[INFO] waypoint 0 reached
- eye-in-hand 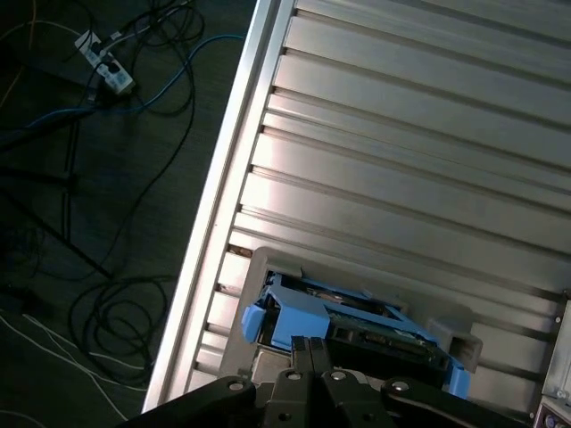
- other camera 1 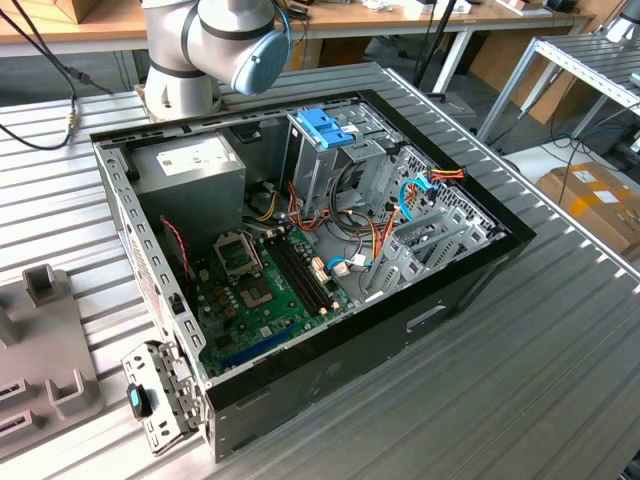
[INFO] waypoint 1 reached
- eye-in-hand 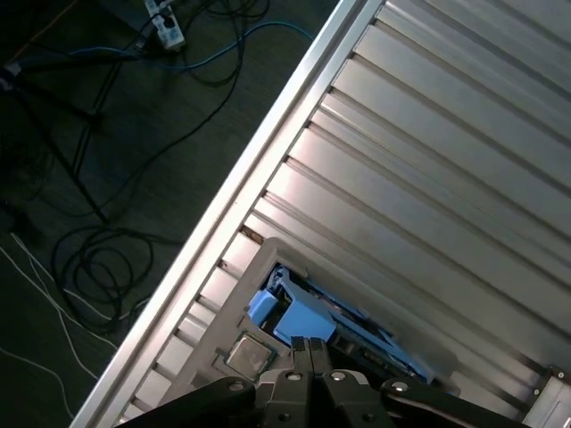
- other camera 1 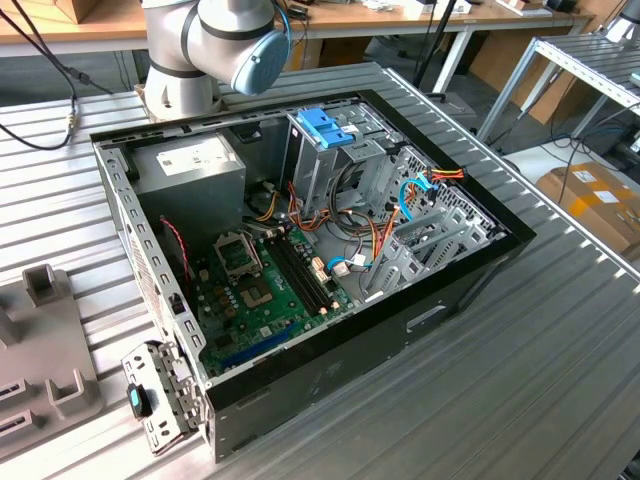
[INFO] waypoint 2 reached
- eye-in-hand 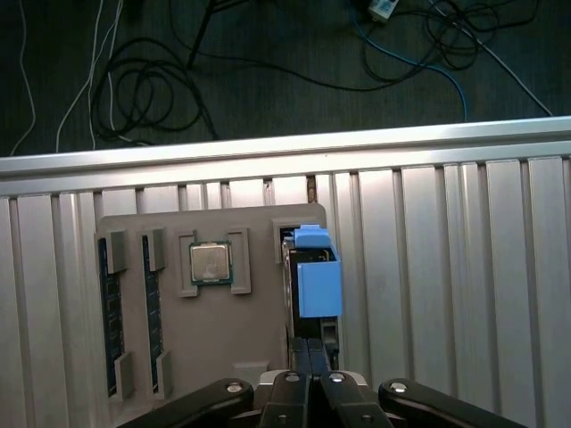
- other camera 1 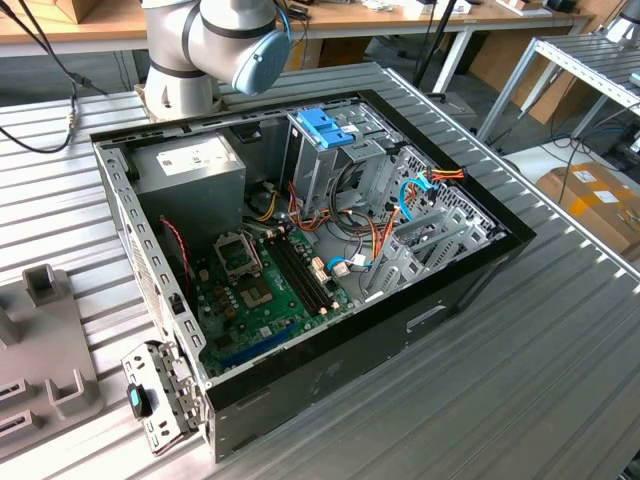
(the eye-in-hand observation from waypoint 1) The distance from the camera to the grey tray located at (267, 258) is 33.2 centimetres.
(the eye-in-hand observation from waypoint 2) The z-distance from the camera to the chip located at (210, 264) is 30.7 centimetres.
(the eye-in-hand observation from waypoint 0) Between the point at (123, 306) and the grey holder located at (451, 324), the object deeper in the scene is the point at (123, 306).
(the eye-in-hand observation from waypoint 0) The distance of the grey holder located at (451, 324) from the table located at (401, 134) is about 18.6 centimetres.
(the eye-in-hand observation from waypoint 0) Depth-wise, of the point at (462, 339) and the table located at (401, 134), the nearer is the point at (462, 339).
